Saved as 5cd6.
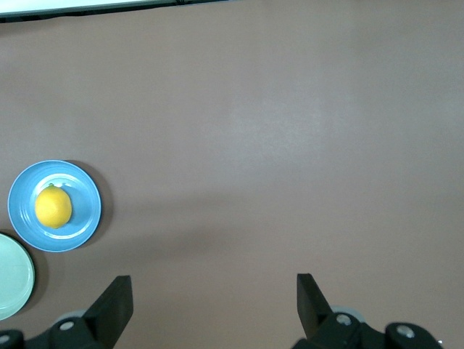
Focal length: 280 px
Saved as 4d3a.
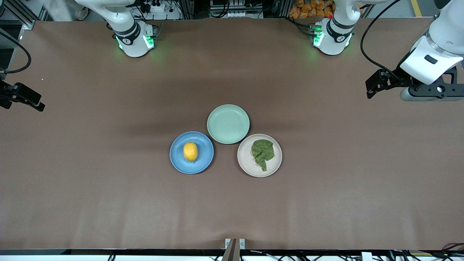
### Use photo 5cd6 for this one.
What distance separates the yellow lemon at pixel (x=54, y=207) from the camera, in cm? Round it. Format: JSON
{"result_cm": 56}

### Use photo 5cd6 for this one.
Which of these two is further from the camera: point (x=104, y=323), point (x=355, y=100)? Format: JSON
{"result": "point (x=355, y=100)"}

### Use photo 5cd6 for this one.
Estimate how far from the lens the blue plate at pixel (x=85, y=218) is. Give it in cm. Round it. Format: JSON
{"result_cm": 61}

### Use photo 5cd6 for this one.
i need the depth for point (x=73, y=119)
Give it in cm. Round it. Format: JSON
{"result_cm": 61}

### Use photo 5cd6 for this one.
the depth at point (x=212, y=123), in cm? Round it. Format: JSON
{"result_cm": 61}

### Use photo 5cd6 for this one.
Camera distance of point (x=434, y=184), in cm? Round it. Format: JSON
{"result_cm": 61}

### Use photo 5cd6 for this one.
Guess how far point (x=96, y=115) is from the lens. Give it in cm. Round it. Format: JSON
{"result_cm": 61}

